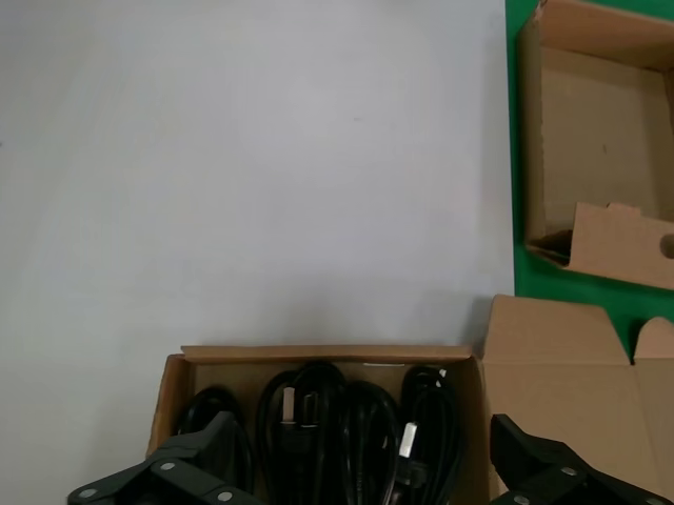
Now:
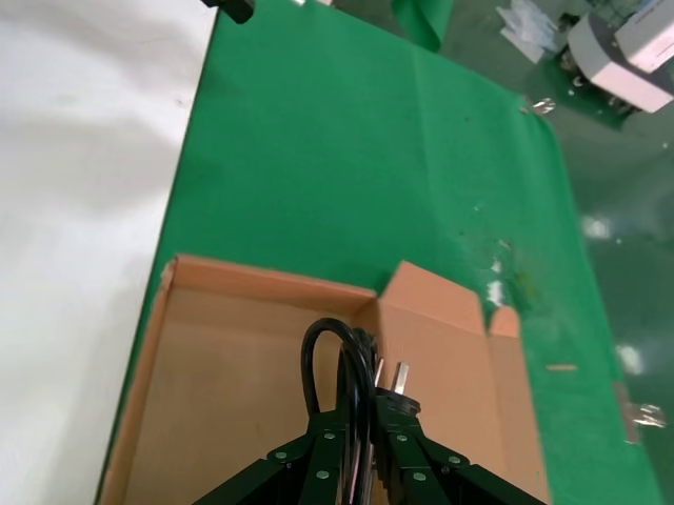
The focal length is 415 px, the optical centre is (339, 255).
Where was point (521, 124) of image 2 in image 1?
out of view
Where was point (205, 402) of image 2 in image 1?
[563, 123]
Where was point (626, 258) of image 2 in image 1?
out of view
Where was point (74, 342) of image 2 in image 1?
[469, 70]
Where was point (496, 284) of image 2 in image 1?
out of view
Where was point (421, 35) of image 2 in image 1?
out of view
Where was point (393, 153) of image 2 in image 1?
out of view
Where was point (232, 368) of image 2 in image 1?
[576, 103]
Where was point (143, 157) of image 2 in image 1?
out of view
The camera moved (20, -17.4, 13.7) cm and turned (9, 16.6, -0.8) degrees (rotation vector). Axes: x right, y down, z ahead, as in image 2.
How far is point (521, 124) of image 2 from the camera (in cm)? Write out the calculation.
Match in image 1: out of view, so can't triangulate
Depth ≈ 71.0 cm
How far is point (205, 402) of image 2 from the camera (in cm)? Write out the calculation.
Match in image 1: (563, 123)
Lens distortion: small
Without the rotation = (563, 123) rotated by (-9, -16.6, 0.8) degrees = (422, 204)
Disparity in x = 422 - 205 = 217 px
Pixels from centre = 422 - 339 = 83 px
Depth = (focal length * move right - pixels from centre * move ahead) / disparity = (415 * 20 - 83 * 13.7) / 217 = (8300 - 1137.1) / 217 = 7162.9 / 217 = 33.0 cm
